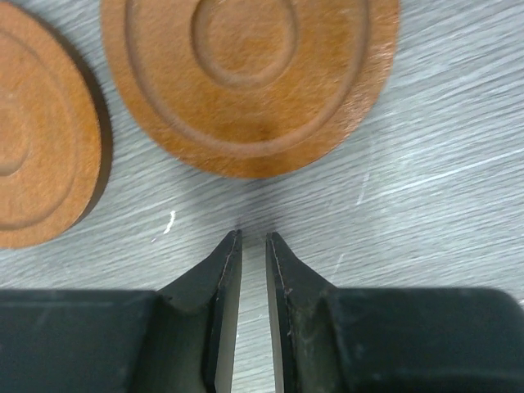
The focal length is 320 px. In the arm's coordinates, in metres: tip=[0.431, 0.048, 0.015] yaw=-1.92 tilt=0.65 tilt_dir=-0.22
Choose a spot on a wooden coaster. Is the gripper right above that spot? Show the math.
Wooden coaster: at (248, 88)
Spot straight below the gripper: (253, 237)
Error right in the picture: about -0.001 m
Error up in the picture: about 0.066 m
Picture right, in the arm's axes = (cos(yaw), sin(yaw)) = (cos(-1.92), sin(-1.92)) = (-0.342, -0.940)
Picture up, in the arm's axes = (-sin(yaw), cos(yaw)) = (0.940, -0.342)
Move = error right * picture right + error up * picture up = -0.001 * (-0.342, -0.940) + 0.066 * (0.940, -0.342) = (0.062, -0.022) m
Goal = tip + move = (0.431, 0.048) + (0.062, -0.022) = (0.493, 0.026) m
Distance to move = sqrt(0.062^2 + (-0.022)^2) = 0.066 m
Lined up (within 0.02 m)? 0.066 >= 0.02, so no
